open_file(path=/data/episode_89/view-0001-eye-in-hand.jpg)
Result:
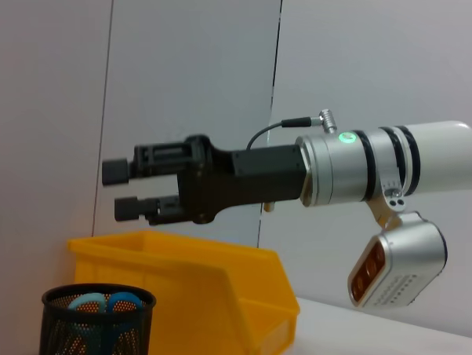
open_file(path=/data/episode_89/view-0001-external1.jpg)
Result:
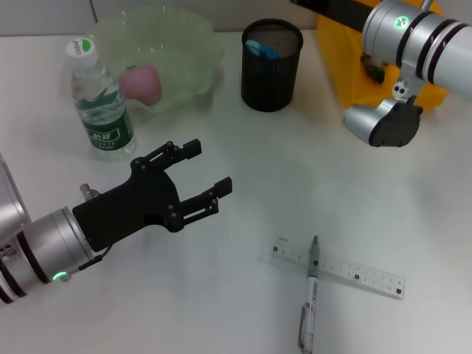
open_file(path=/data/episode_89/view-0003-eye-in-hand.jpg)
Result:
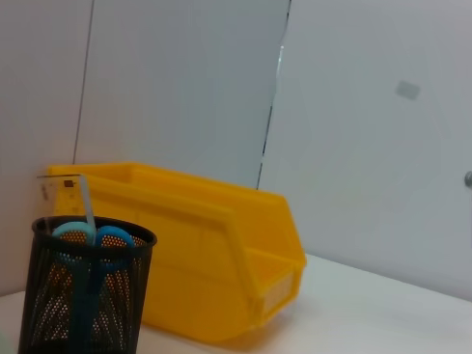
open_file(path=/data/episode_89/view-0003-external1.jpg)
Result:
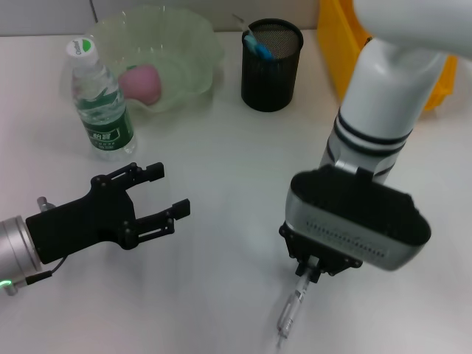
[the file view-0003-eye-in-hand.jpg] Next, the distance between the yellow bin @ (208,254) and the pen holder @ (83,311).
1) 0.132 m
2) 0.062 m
1
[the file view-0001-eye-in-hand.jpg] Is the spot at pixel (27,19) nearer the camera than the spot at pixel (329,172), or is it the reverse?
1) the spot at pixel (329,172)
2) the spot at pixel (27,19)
1
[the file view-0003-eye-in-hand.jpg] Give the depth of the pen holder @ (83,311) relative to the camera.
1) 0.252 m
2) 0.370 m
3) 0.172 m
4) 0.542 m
2
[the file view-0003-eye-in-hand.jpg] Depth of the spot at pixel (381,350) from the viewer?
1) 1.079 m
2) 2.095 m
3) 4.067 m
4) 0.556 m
4
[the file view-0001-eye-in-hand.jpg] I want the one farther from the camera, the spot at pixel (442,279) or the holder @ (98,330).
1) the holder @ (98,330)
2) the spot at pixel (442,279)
2
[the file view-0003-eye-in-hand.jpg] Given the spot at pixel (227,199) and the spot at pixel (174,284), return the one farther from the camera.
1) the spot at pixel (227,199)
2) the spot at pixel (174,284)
1
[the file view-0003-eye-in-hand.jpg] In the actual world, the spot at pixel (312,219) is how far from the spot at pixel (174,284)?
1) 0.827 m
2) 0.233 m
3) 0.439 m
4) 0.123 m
3
